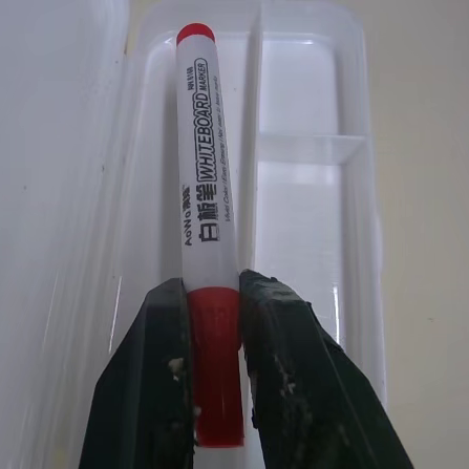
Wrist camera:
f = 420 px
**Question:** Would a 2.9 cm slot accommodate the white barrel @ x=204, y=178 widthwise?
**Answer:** yes

